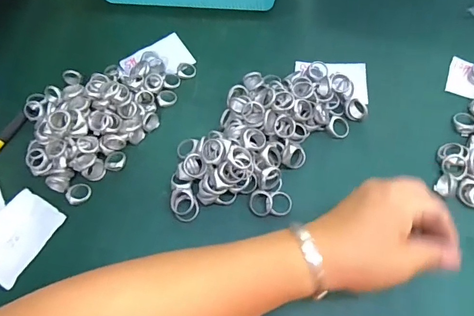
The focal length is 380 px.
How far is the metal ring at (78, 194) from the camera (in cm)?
36.6
